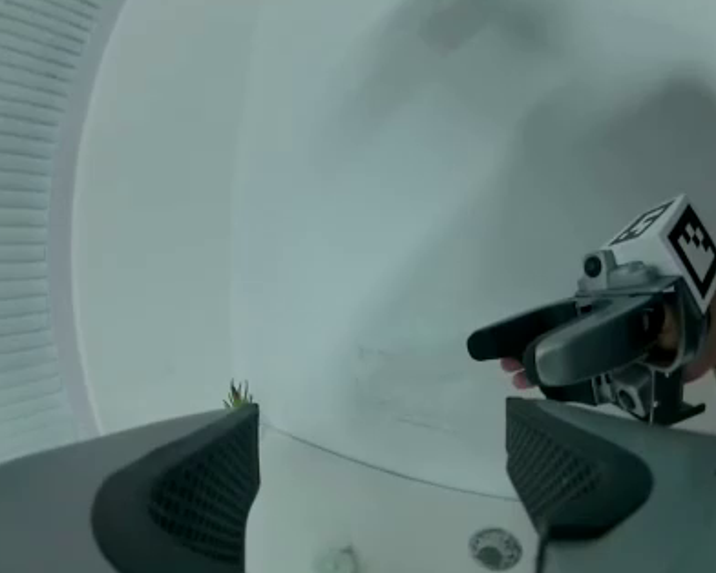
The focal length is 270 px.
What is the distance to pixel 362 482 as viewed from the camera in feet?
1.323

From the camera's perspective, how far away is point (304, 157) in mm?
434

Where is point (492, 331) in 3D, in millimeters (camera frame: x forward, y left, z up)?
(203, -106, -37)

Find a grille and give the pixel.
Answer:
(494, 546)

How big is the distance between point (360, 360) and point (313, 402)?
0.132 m

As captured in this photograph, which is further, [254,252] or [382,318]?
[254,252]

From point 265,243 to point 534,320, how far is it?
1.416 ft

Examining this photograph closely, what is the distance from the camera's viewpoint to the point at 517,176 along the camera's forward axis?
1.006 feet

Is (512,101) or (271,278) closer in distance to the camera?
(512,101)

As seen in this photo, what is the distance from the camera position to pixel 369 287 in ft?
1.338

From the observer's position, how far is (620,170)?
0.812 feet

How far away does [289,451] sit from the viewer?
47.7cm

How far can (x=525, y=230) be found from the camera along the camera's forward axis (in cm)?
31.1

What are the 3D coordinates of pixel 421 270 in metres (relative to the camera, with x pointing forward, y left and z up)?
(0.374, -0.087, 0.021)

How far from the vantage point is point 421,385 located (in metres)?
0.389

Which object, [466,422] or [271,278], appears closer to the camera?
[466,422]

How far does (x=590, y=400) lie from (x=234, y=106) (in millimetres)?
702

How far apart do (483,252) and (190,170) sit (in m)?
0.492
